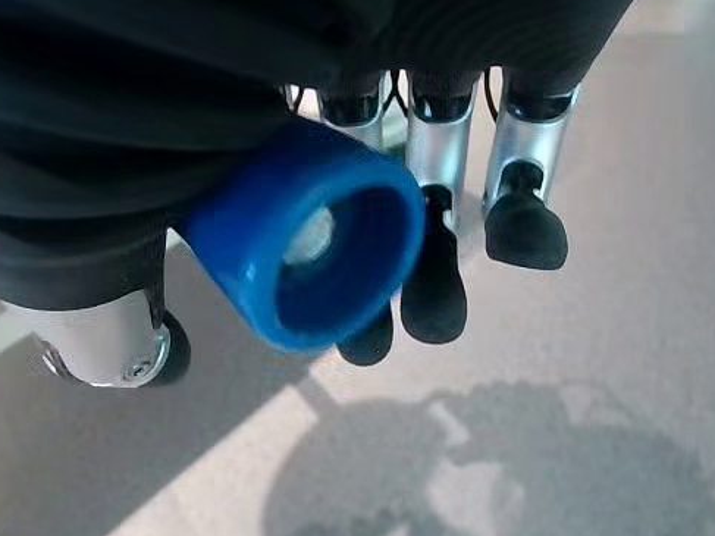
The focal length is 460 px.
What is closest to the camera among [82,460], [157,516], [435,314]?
[435,314]

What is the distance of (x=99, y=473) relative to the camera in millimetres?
490

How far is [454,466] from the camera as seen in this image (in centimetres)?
41.8

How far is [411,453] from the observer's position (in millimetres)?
434

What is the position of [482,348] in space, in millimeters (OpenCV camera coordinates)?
(135, 88, 491)

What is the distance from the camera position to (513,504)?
38.4cm

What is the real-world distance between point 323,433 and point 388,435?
0.067 meters

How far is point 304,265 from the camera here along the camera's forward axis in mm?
123

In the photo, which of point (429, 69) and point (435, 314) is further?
point (435, 314)

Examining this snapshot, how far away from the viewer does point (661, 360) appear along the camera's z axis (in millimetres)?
440

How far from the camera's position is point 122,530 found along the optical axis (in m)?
0.445

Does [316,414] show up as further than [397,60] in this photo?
Yes

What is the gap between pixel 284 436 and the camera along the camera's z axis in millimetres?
473

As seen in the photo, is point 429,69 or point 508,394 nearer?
point 429,69

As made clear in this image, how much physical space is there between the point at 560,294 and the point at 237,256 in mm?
489

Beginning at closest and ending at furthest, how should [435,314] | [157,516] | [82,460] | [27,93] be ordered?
1. [27,93]
2. [435,314]
3. [157,516]
4. [82,460]

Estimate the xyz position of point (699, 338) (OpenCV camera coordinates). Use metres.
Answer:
(0.343, 0.071, 0.446)

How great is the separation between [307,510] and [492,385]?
217mm

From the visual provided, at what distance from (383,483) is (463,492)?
73mm

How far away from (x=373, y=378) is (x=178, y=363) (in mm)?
396

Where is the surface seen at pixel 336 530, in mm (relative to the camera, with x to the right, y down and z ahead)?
(-19, 237, 403)

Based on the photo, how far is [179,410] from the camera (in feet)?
1.701

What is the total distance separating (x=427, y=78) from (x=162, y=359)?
99mm
